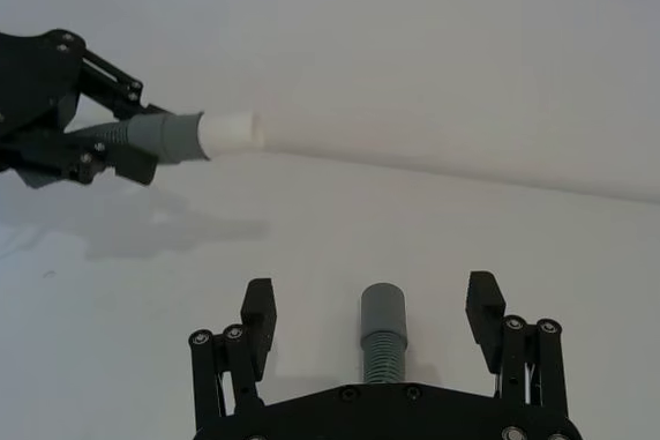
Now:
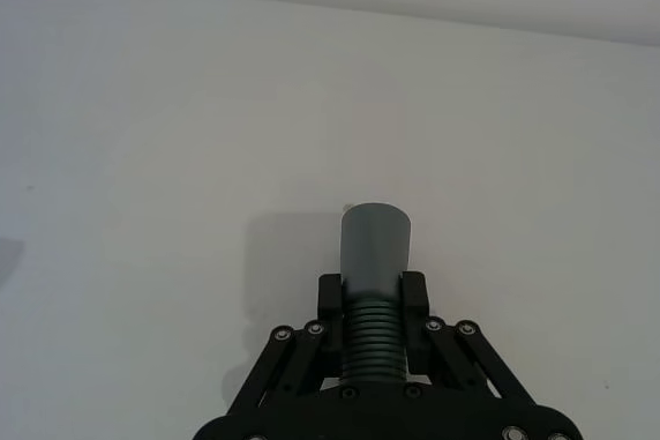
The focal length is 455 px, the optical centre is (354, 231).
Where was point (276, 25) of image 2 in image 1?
[334, 184]
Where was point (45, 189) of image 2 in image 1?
[182, 282]
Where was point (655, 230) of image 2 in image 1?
[594, 322]
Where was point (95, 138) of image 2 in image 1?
[214, 251]
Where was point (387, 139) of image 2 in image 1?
[410, 259]
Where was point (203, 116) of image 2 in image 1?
[287, 240]
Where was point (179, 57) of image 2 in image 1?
[269, 202]
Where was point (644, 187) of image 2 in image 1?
[586, 295]
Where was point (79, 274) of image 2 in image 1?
hidden
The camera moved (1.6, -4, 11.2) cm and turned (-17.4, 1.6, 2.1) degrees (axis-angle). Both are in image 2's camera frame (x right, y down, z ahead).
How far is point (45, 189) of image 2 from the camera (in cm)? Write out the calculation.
Match in image 1: (182, 282)
Lens distortion: small
With the camera's turn undone = (182, 282) rotated by (17.4, -1.6, -2.1) degrees = (165, 149)
Parallax in x = 165 − 45 = 120 px
Pixels from centre = 165 − 354 = -189 px
Depth = (focal length × move right − pixels from centre × move ahead) ÷ parallax = (455 × 1.6 − (-189) × 11.2) ÷ 120 = (728 − (-2116.8)) ÷ 120 = 2844.8 ÷ 120 = 23.7 cm
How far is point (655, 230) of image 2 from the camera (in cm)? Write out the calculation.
Match in image 1: (594, 322)
Lens distortion: small
With the camera's turn undone = (594, 322) rotated by (17.4, -1.6, -2.1) degrees = (576, 174)
Parallax in x = 576 − 655 = -79 px
Pixels from centre = 576 − 354 = 222 px
Depth = (focal length × move right − pixels from centre × move ahead) ÷ parallax = (455 × 1.6 − 222 × 11.2) ÷ (-79) = (728 − 2486.4) ÷ (-79) = -1758.4 ÷ (-79) = 22.3 cm
